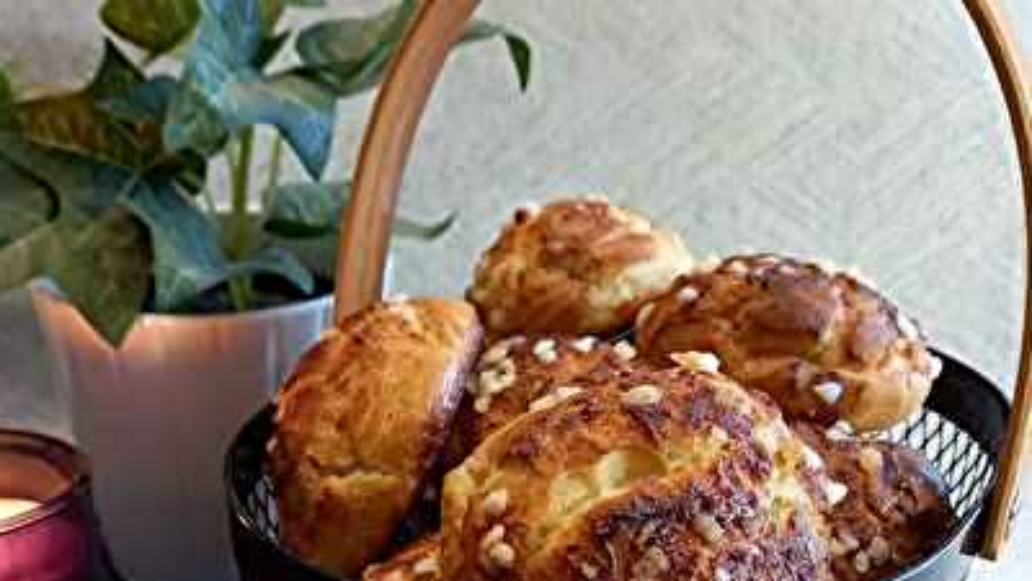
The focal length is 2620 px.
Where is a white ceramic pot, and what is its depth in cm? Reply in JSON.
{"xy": [171, 429], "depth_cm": 89.1}
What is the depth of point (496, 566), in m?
0.649
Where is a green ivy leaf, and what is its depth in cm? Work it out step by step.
Position in the image: (197, 249)
Edges: (125, 202), (308, 293)
Span in the image = sqrt((308 - 125)^2 + (293 - 202)^2) = 204 px
True span: about 6.7 cm
Distance = focal length * true span / span in the image = 2620 * 6.7 / 204 = 86.0 cm
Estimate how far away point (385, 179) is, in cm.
78.8
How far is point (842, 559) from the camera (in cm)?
68.6
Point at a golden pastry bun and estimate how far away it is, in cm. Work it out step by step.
Position in the image: (638, 507)
Edges: (442, 522), (824, 491)
Span in the image = sqrt((824 - 442)^2 + (522 - 491)^2) = 383 px
True span: about 9.5 cm
Distance = focal length * true span / span in the image = 2620 * 9.5 / 383 = 65.0 cm
